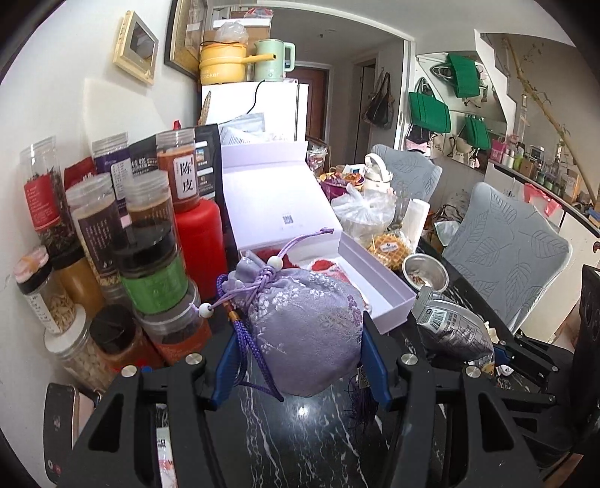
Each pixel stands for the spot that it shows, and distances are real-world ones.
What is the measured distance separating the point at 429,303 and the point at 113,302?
327 mm

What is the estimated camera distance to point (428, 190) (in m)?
0.699

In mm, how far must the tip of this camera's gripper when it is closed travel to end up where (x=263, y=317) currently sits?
40

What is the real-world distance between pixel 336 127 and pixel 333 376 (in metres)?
3.829

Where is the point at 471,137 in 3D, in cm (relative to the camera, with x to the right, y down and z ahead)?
(178.9, -120.9, 164.8)

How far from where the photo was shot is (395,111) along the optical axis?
5.578ft

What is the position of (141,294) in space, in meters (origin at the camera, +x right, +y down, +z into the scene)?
(-0.149, 0.038, 0.180)

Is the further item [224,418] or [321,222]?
[321,222]

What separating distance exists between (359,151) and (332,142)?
0.768 meters

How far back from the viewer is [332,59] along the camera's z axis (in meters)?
2.528

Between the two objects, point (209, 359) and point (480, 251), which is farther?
point (480, 251)

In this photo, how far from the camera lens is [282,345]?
0.298 ft

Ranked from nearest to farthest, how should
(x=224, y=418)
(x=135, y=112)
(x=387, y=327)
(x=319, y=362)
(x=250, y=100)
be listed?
1. (x=319, y=362)
2. (x=224, y=418)
3. (x=387, y=327)
4. (x=135, y=112)
5. (x=250, y=100)

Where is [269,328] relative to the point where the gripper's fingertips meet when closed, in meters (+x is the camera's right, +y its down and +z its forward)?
(-0.012, -0.004, -0.038)

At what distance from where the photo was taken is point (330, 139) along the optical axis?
11.455ft

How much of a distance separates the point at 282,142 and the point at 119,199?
1.268ft

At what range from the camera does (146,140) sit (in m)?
0.290

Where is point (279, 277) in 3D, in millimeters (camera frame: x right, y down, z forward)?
(-9, 11, 109)

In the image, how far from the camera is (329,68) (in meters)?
2.877

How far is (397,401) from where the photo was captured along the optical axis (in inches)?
2.40

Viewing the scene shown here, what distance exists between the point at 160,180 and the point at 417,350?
0.416m

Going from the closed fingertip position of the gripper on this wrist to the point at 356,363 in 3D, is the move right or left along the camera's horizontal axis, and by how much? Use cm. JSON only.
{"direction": "right", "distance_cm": 2.8}

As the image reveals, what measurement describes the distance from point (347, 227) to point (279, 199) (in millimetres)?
155

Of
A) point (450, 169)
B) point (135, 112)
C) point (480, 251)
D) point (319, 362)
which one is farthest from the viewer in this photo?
point (450, 169)

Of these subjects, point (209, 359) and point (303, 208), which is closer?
point (209, 359)

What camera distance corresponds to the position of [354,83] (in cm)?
254.1

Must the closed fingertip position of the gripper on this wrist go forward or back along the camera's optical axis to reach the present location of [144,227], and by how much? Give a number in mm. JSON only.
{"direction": "forward", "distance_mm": 67}
